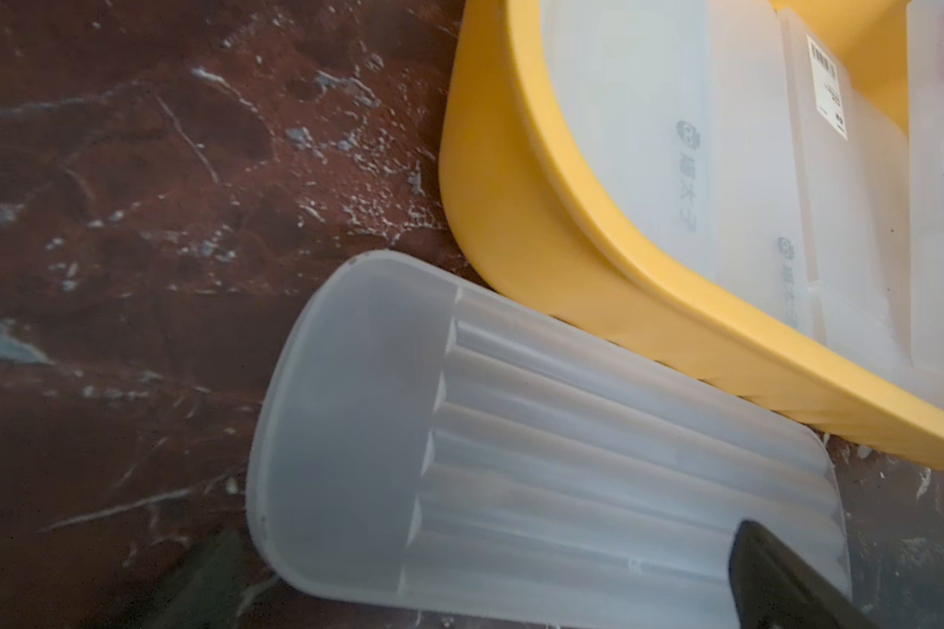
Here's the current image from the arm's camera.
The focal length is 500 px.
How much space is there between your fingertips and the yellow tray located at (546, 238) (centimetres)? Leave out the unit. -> 6.0
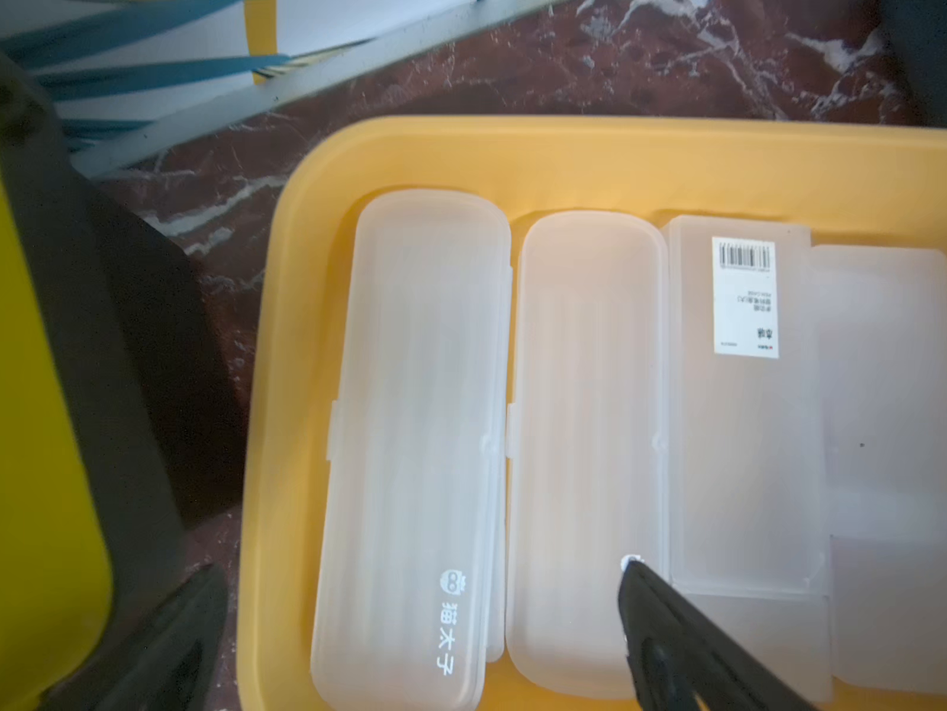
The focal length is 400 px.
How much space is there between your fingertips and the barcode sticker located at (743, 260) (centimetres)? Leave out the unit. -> 21.3
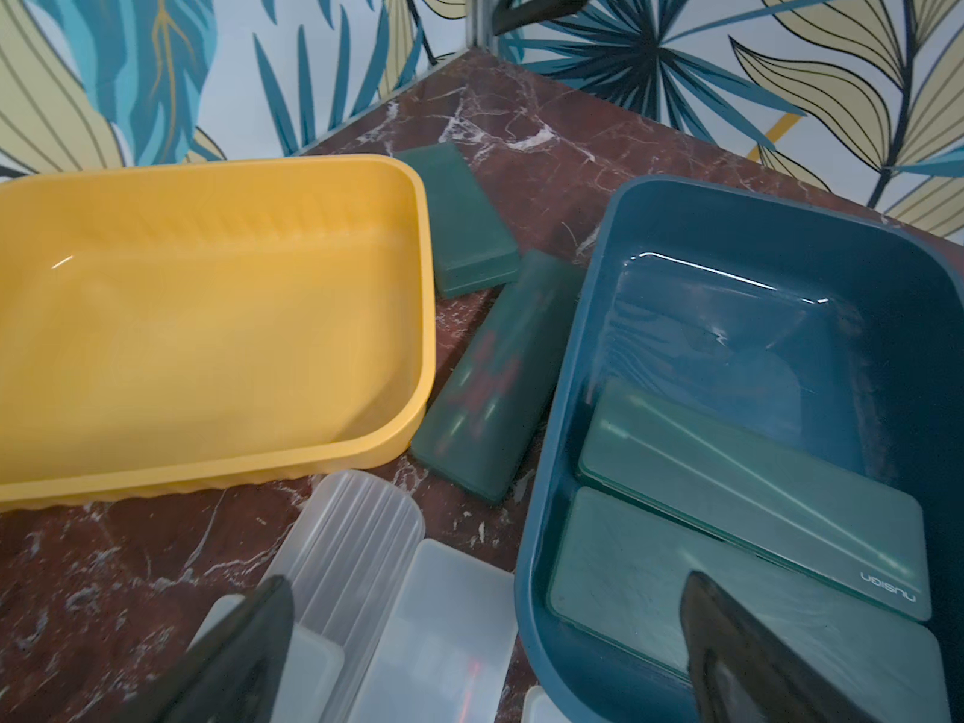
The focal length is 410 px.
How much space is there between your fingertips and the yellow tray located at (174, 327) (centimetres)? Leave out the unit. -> 35.6
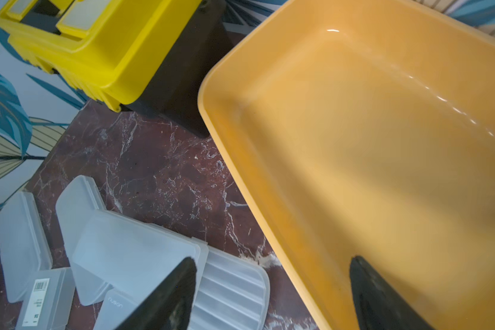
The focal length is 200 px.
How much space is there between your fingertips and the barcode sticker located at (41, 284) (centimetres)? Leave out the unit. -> 43.1
